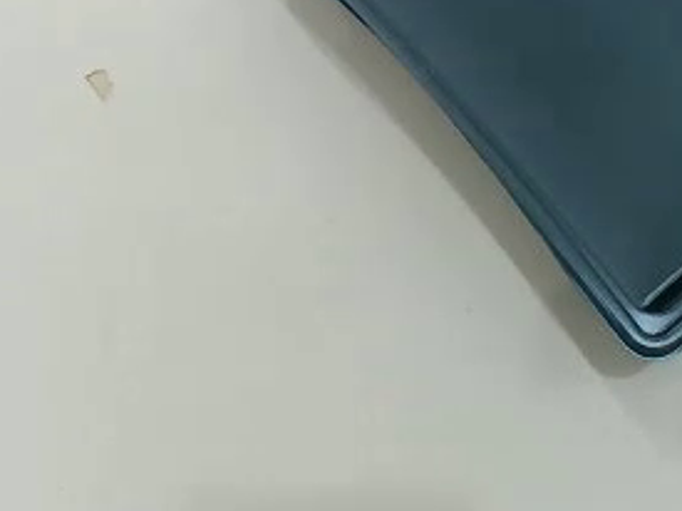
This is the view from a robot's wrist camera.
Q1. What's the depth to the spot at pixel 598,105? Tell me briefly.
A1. About 25.8 cm from the camera.

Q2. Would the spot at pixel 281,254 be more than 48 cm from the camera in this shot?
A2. nope

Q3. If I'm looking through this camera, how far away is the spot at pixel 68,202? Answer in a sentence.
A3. The spot at pixel 68,202 sits about 27.8 cm away.

